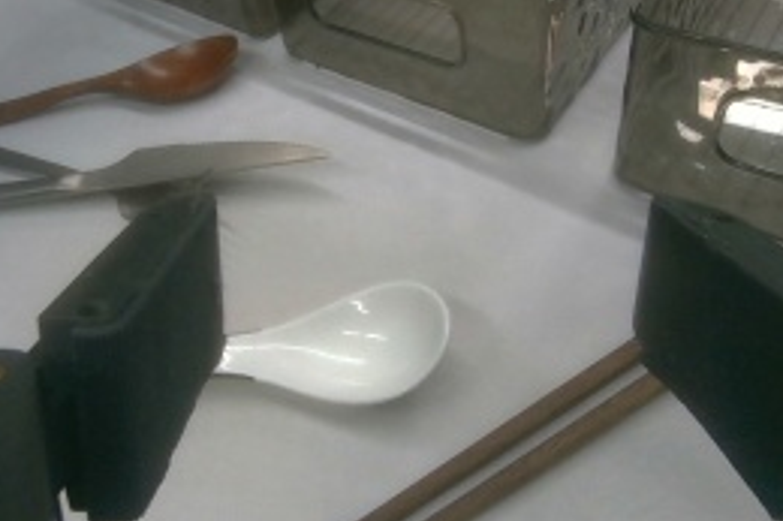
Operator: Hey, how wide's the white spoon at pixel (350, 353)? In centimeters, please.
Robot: 3.5
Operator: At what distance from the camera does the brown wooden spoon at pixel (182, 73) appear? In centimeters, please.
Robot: 33.0
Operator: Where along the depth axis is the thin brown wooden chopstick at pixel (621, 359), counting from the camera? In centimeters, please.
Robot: 21.1
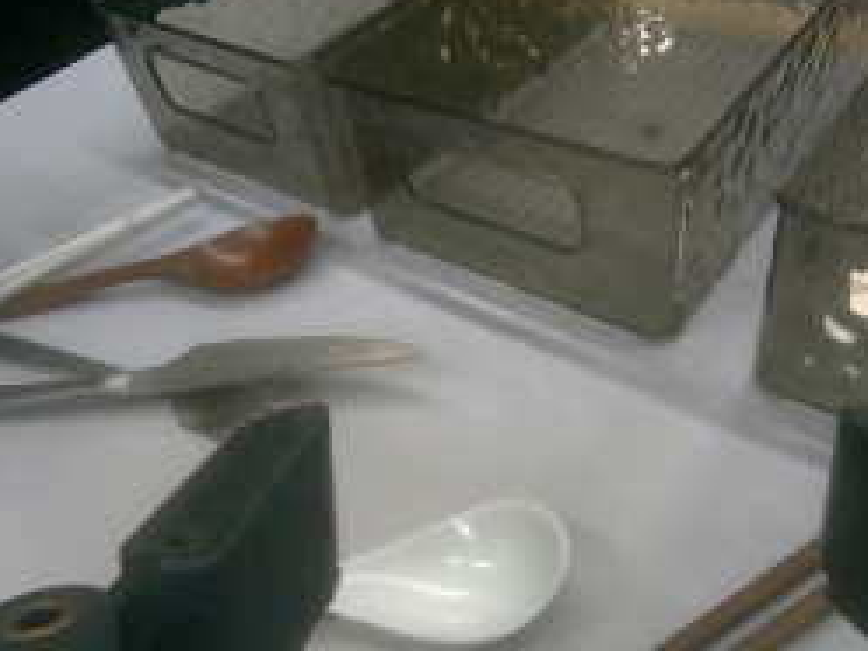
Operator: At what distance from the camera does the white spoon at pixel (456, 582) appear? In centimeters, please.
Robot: 23.2
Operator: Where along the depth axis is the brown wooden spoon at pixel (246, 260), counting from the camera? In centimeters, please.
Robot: 32.4
